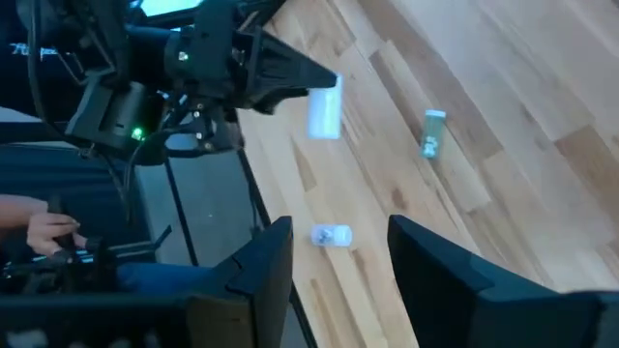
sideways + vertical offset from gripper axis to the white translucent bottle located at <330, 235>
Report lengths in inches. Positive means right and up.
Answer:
0.5, -8.8
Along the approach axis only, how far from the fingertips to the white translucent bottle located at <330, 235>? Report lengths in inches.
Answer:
14.1
